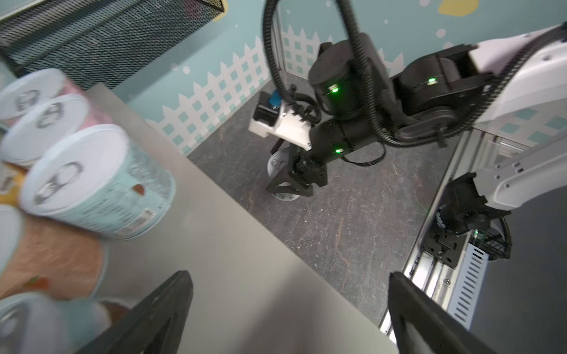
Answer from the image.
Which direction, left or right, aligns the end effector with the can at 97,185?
Confirmed: left.

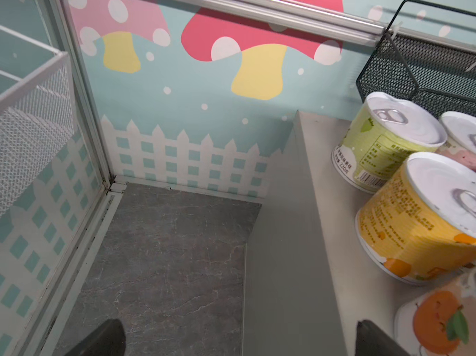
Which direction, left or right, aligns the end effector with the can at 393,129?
Confirmed: right.

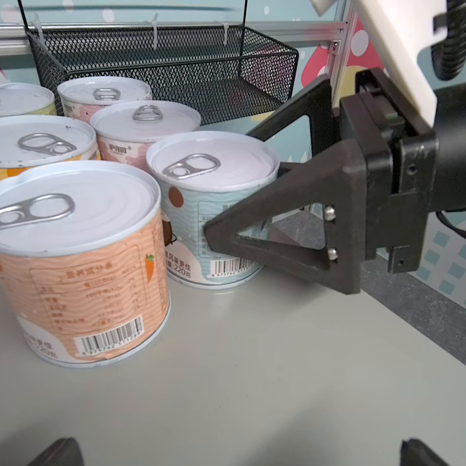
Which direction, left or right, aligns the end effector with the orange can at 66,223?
Confirmed: left.

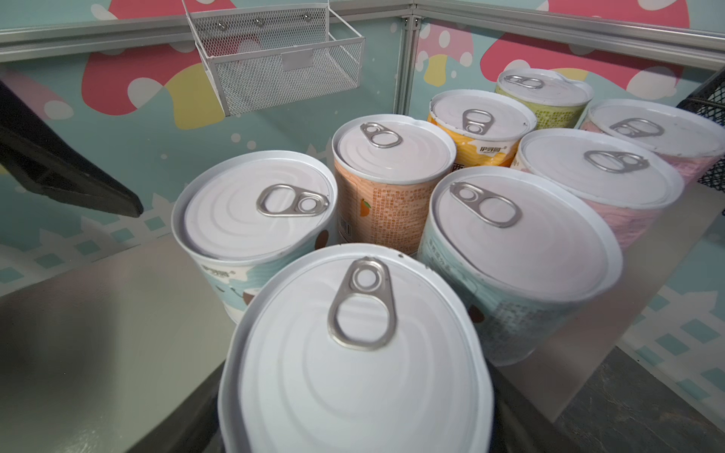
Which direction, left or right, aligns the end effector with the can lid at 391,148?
Confirmed: right.

